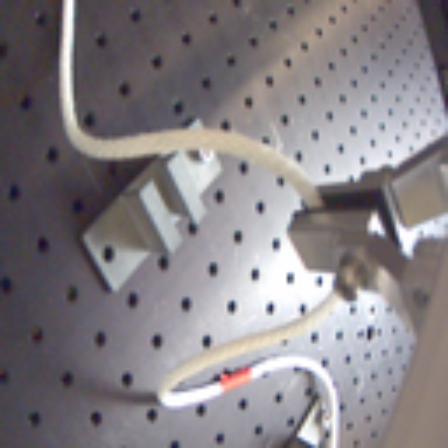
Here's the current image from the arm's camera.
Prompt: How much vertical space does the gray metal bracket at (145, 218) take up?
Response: Roughly 2.8cm.

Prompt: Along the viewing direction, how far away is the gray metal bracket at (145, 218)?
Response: Roughly 18.0cm.

